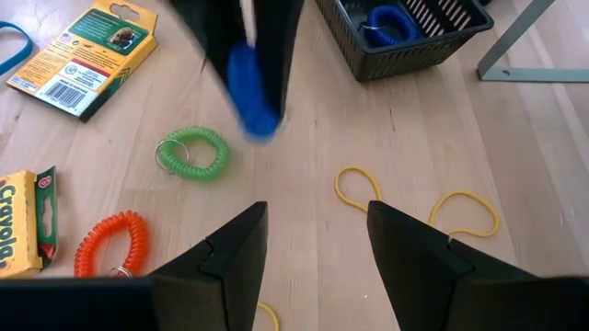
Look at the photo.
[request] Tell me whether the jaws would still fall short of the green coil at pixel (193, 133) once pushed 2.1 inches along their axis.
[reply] Yes
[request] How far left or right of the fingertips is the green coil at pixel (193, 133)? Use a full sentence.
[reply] Compared with the fingertips, the green coil at pixel (193, 133) sits off to the side by 3.5 inches left.
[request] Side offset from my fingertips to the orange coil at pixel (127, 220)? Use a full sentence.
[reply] Seen from the wrist camera, the orange coil at pixel (127, 220) is offset from the fingertips by 4.8 inches left.
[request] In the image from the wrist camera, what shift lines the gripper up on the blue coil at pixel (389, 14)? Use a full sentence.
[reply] Getting the TCP in line with the blue coil at pixel (389, 14) takes 3.3 inches right and 3.5 inches up.
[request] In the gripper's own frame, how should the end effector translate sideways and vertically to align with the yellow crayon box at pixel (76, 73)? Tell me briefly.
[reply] Go 7.4 inches left and 1.6 inches up.
